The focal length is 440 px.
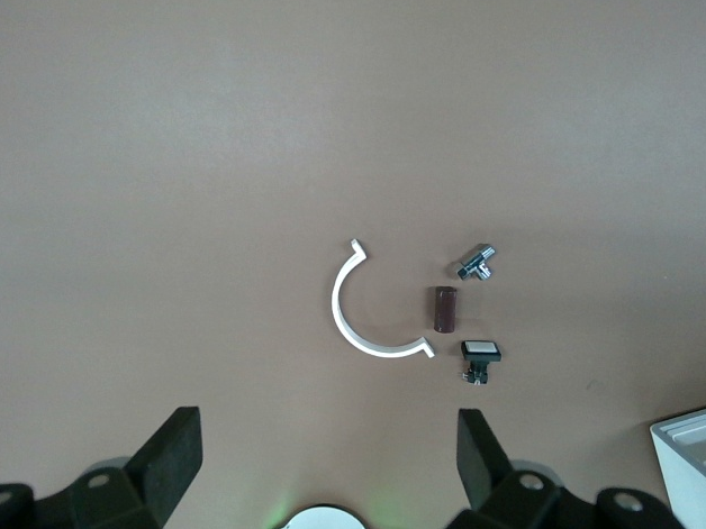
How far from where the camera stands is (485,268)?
0.593m

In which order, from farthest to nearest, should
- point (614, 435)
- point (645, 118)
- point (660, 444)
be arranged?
point (614, 435) > point (660, 444) > point (645, 118)

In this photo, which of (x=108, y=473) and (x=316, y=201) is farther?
(x=316, y=201)

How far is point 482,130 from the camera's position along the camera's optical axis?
0.569m

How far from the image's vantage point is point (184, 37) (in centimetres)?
56.3

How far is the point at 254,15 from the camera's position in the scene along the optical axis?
55.3 cm

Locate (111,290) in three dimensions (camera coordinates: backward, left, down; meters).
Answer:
(-0.645, 0.358, 0.038)

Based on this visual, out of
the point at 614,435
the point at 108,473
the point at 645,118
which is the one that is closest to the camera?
the point at 108,473

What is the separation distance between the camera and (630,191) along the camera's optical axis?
1.890 ft

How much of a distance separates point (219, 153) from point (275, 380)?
34.1 cm

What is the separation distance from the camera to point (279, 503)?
71.3cm

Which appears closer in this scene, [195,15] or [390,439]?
[195,15]

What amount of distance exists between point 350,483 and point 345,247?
387 millimetres

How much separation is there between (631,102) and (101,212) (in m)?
0.729

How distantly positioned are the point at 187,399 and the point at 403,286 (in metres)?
0.380

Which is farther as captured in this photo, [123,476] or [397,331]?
[397,331]

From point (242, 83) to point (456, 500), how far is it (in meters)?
0.704

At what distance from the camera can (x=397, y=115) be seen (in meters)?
0.570

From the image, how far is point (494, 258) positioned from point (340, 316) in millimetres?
230

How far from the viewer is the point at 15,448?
714mm

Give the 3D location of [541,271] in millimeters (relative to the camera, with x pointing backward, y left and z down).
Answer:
(-605, -263, 9)

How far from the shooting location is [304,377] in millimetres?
660

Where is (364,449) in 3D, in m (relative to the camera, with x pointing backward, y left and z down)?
(-0.683, -0.019, 0.293)
